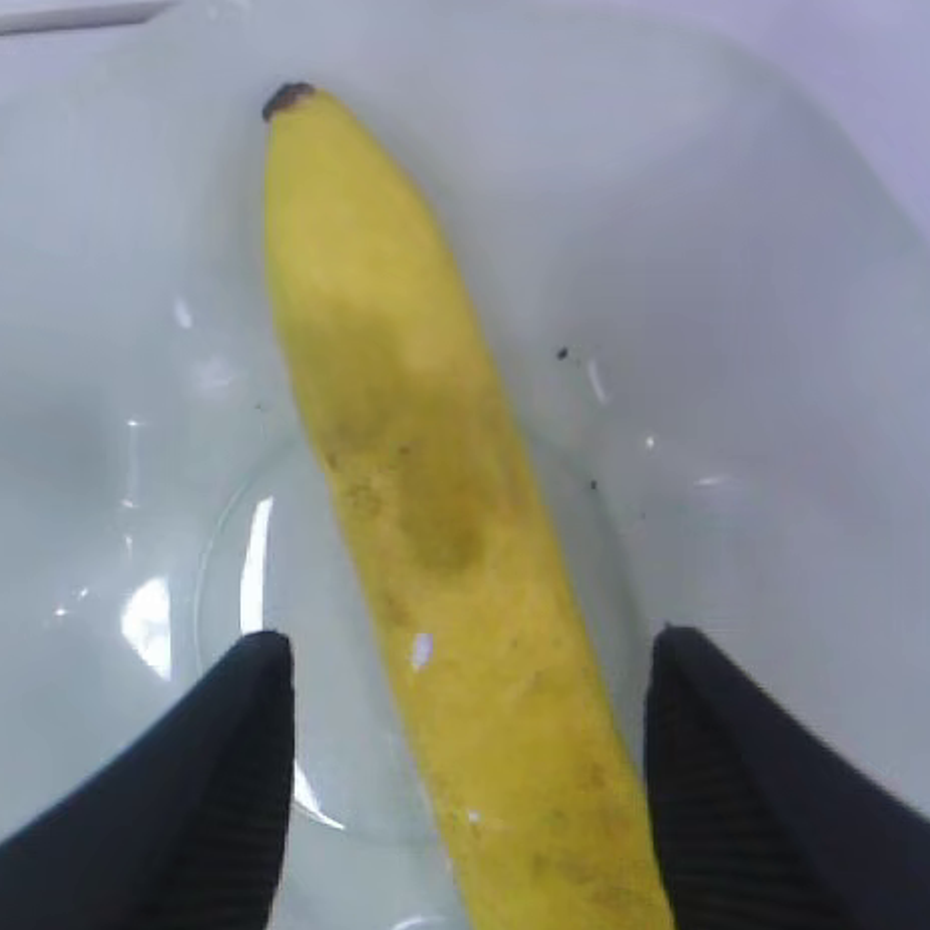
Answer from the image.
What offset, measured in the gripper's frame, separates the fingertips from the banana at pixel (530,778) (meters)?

0.010 metres to the right / 0.037 metres down / 0.029 metres forward

